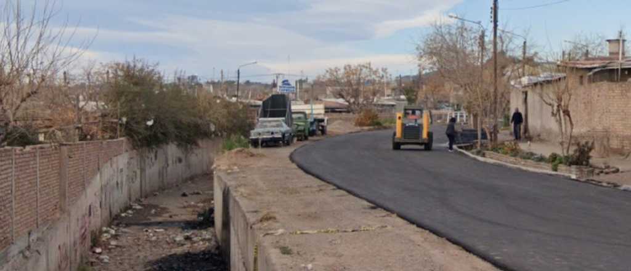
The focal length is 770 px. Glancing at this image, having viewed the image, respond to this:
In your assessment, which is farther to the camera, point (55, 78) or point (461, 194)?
point (55, 78)

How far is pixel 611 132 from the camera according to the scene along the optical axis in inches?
1115

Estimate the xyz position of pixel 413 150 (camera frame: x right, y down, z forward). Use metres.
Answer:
(4.66, 0.72, 36.62)

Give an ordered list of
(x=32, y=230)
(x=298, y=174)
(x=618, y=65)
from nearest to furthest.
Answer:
(x=32, y=230) < (x=298, y=174) < (x=618, y=65)

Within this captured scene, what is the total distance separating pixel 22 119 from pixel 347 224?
36.2 feet

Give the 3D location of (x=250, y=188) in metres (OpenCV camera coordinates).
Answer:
(-1.69, 1.38, 20.02)

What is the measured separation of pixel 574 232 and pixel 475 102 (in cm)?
2685

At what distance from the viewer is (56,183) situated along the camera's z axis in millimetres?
15500

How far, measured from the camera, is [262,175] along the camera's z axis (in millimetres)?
24094

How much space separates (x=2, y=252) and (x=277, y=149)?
30.4m

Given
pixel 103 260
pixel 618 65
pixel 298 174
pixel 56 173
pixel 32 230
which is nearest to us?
pixel 32 230

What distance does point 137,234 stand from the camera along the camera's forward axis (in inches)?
936

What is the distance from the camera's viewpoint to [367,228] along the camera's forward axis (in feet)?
41.5

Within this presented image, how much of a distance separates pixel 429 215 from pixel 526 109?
3193 centimetres

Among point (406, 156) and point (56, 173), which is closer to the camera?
point (56, 173)

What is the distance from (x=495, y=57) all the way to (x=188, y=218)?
1537cm

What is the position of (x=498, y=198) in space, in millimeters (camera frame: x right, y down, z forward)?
(3992, 1362, 16812)

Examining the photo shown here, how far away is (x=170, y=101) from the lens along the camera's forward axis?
40.0m

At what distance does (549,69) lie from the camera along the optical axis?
30.5 m

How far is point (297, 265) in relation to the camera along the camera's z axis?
31.9ft

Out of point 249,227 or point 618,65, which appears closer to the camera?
point 249,227

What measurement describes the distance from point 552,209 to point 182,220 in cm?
1554

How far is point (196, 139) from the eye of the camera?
44719 millimetres
